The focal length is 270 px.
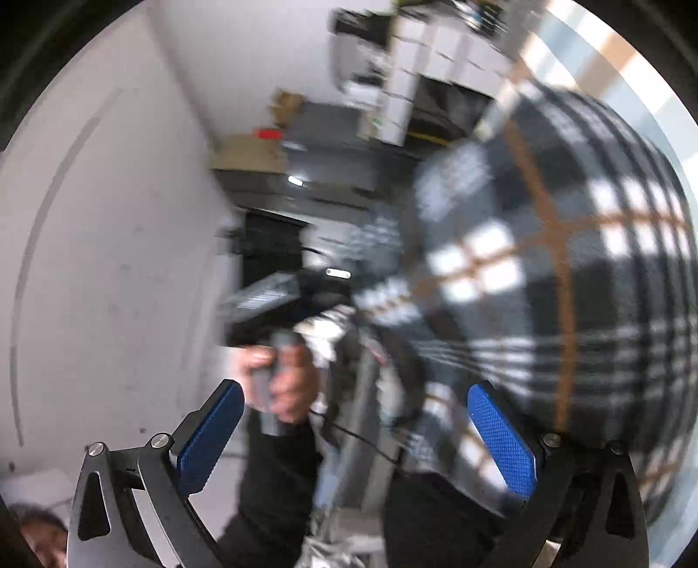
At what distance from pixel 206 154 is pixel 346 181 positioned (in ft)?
5.261

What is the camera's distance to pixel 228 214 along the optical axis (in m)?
3.058

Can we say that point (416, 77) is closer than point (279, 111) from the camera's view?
Yes

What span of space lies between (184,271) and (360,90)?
235.3 centimetres

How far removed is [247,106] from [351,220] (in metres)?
1.741

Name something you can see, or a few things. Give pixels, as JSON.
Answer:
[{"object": "white wall", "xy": [109, 219]}]

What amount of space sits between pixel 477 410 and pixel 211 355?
3.566 metres

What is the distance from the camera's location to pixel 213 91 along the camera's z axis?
1.561 meters

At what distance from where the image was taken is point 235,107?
1802mm

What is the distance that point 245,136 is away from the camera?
2.247 m

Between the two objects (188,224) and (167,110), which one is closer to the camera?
(167,110)

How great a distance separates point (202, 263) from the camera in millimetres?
2695

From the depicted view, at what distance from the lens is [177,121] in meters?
1.600

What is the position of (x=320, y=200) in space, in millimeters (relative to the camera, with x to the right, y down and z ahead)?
(-387, -1091, 2735)

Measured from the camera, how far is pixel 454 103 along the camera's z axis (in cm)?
123.6

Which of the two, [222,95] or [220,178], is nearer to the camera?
[222,95]

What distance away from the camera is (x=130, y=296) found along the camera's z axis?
5.391 ft

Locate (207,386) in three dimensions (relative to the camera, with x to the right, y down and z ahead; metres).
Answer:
(-1.916, 1.071, 2.960)
